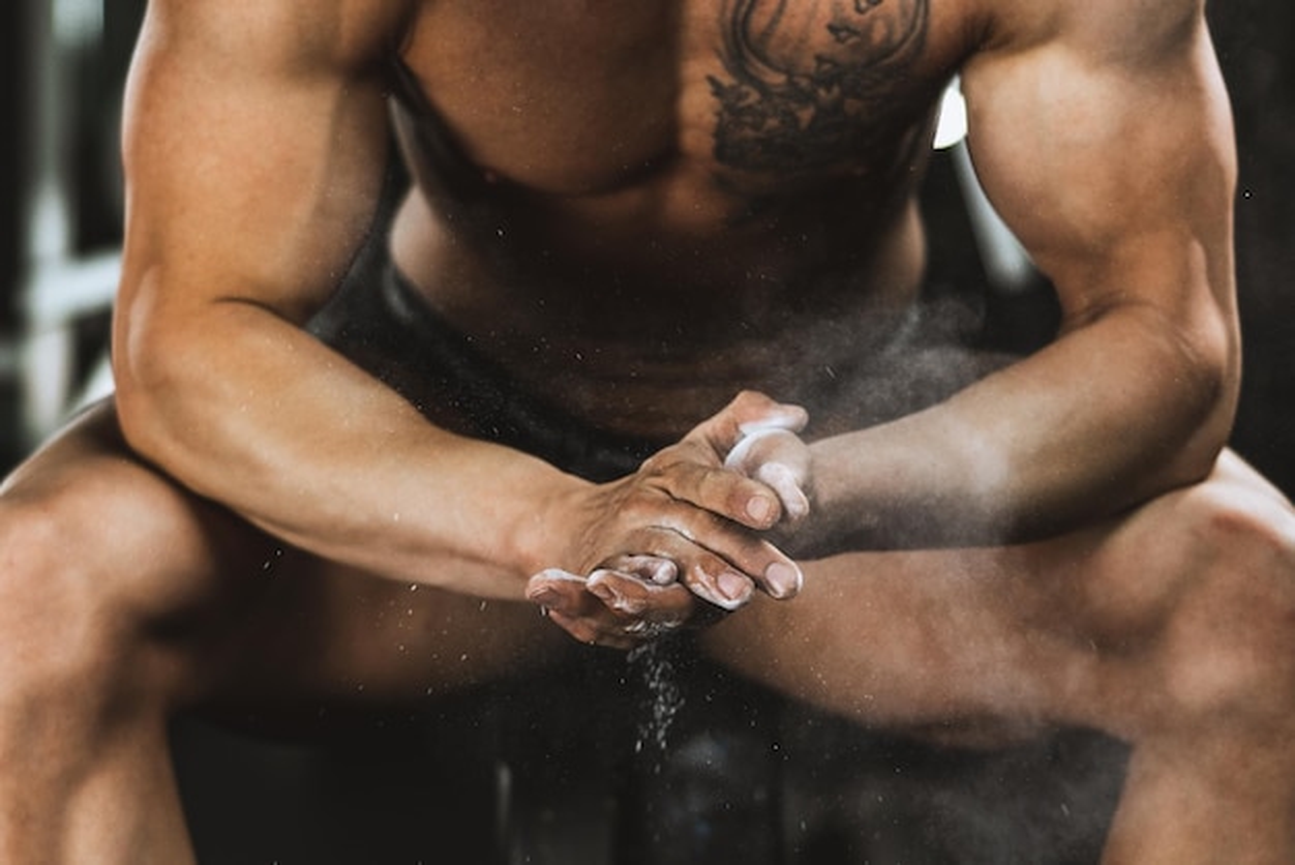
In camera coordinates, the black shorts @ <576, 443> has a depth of 1.72 m.
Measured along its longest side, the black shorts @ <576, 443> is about 0.41 m.
